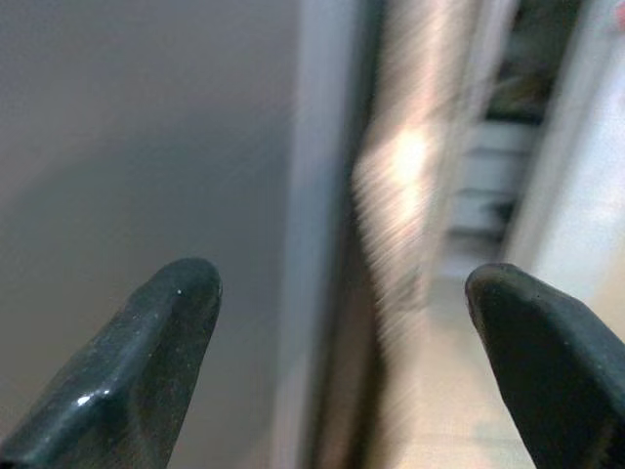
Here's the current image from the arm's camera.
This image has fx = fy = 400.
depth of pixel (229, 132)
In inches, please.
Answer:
about 5.2 in
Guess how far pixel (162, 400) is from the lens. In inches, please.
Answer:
about 2.7 in
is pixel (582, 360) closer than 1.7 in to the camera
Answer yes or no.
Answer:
no
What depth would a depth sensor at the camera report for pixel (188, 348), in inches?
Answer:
about 3.1 in
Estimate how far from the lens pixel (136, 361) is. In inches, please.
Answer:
about 2.4 in
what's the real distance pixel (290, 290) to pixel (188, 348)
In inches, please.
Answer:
about 3.3 in
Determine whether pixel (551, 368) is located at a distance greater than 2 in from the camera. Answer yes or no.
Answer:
yes
